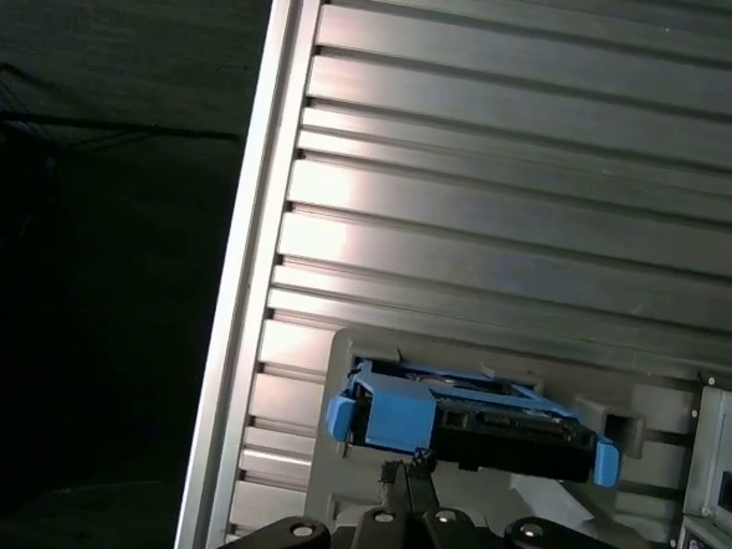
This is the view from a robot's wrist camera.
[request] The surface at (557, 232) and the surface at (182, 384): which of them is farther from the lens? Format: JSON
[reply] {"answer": "surface at (182, 384)"}
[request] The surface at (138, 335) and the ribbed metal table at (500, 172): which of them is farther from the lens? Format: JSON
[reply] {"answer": "surface at (138, 335)"}
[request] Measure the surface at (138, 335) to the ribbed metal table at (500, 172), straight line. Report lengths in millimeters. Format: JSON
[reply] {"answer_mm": 1043}
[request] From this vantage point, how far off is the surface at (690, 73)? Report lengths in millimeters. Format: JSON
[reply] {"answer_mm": 356}
